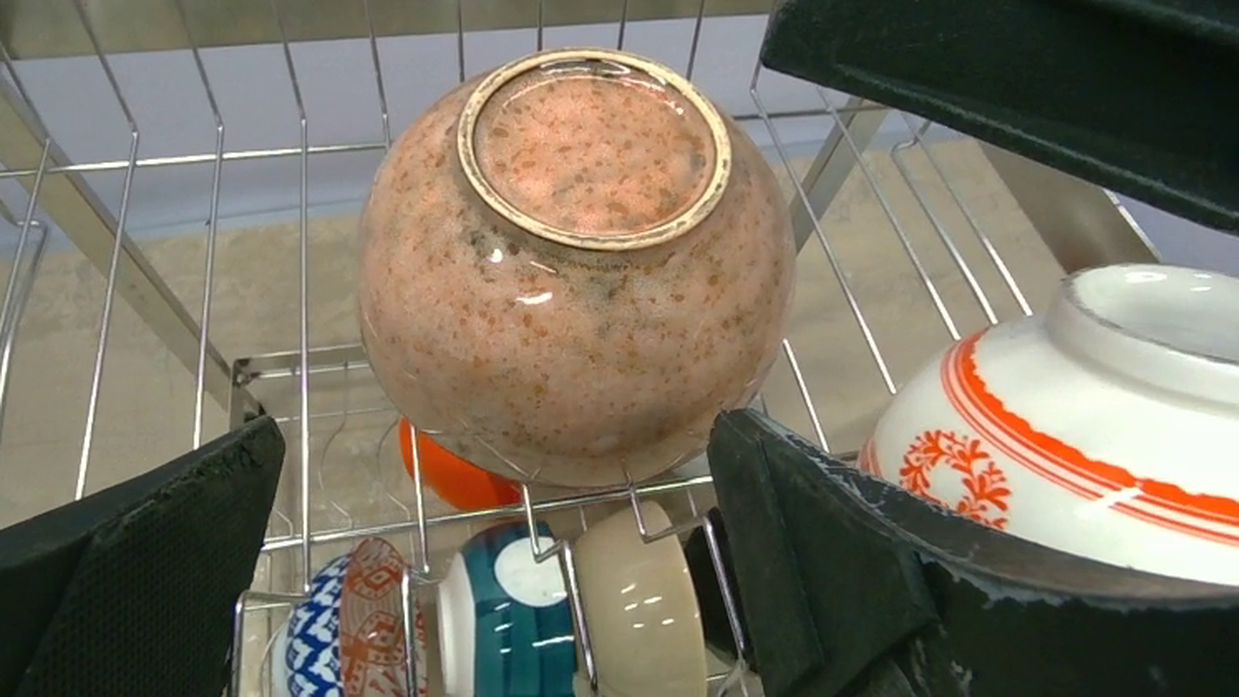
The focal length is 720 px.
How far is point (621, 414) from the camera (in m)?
0.165
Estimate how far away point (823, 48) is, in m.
0.122
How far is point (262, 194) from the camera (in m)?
0.654
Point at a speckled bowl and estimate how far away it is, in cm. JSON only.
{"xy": [578, 249], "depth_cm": 15.4}
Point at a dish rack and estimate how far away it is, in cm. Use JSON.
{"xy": [98, 17], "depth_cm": 24.7}
